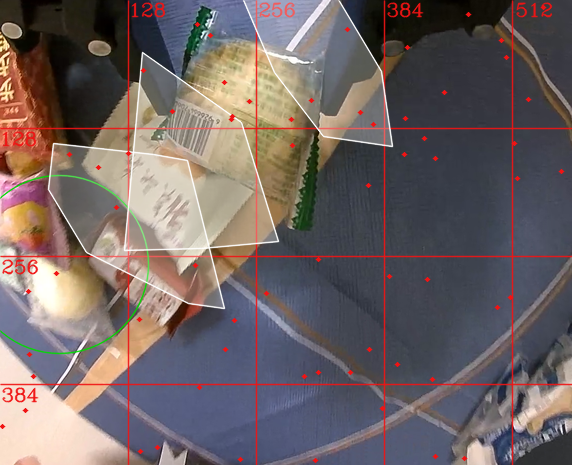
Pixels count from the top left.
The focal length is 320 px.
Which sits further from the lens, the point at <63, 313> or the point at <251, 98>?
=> point at <63, 313>
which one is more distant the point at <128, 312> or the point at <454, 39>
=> point at <128, 312>
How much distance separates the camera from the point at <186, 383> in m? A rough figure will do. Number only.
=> 0.23
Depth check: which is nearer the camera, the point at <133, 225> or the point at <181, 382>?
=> point at <133, 225>
